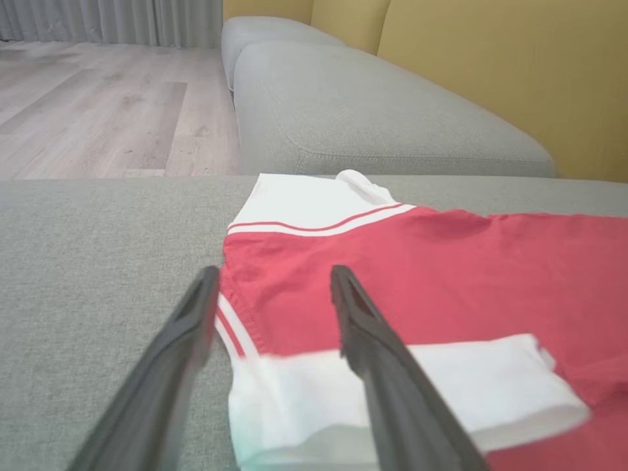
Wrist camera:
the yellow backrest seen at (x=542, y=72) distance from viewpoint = 73 cm
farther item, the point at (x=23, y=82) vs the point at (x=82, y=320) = the point at (x=23, y=82)
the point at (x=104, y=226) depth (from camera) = 23 cm
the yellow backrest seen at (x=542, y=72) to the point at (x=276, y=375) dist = 88 cm
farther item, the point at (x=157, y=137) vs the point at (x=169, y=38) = the point at (x=169, y=38)
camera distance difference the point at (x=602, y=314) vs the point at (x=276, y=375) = 7 cm
